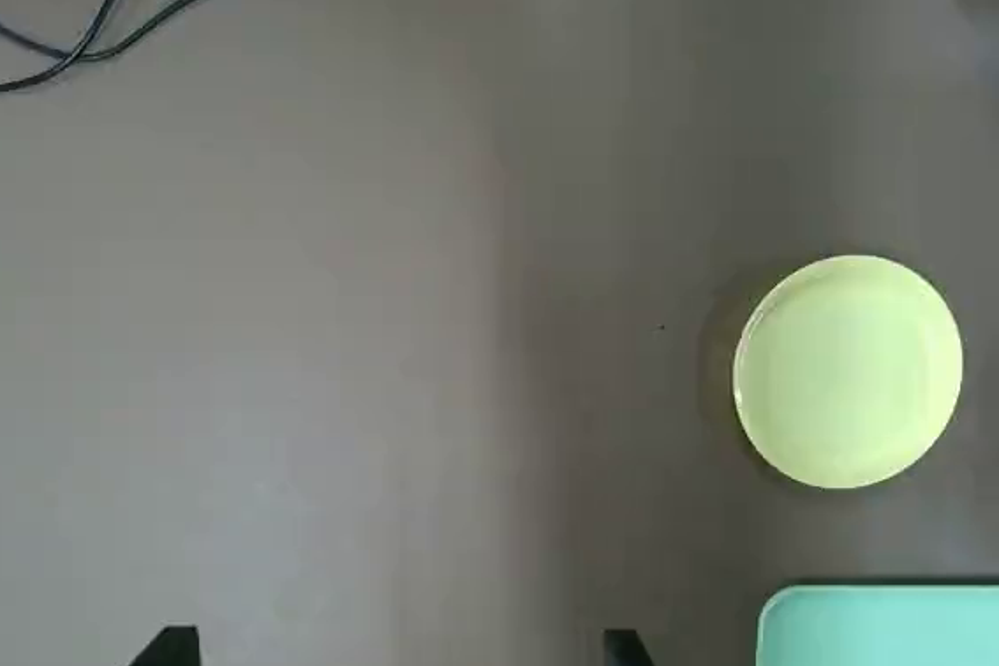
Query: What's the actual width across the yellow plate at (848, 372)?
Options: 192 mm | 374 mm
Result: 192 mm
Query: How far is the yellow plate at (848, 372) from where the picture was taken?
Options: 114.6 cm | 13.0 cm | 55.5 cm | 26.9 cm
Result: 55.5 cm
